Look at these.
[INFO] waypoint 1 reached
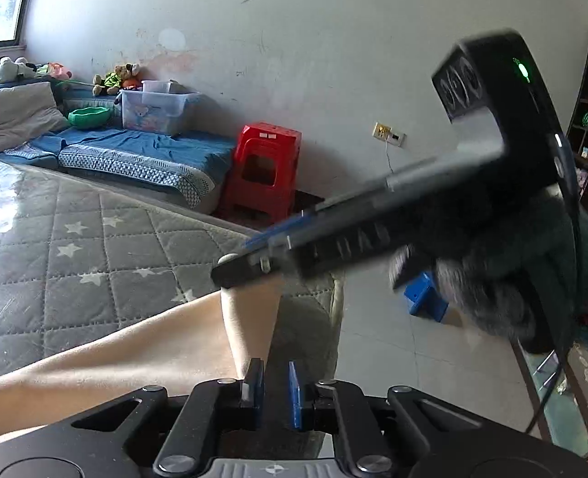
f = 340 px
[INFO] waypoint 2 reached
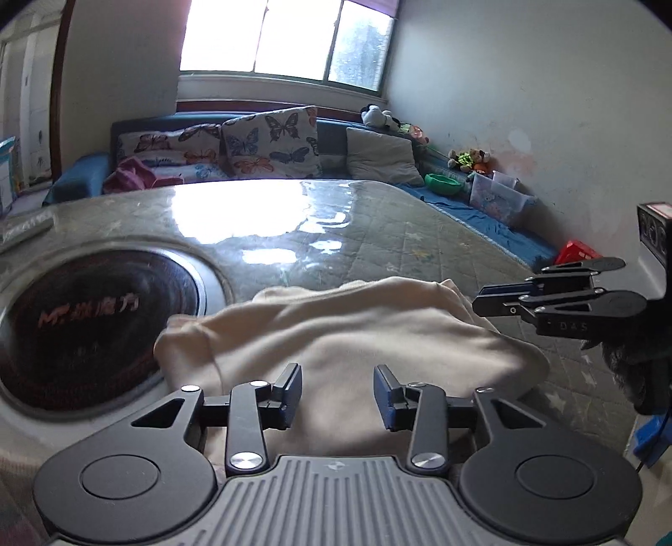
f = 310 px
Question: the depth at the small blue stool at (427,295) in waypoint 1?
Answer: 5 ft

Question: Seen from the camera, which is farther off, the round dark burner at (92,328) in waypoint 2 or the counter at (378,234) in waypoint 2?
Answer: The counter

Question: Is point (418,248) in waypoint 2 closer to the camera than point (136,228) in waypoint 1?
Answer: No

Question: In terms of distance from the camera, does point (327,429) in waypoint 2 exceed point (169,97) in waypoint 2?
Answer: No

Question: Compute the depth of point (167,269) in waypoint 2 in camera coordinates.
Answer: 1 ft

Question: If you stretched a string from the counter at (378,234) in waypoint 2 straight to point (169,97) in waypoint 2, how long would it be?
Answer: 6 ft

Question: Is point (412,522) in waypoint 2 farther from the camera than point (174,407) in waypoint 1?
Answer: No

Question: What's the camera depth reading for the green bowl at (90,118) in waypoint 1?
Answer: 5 ft

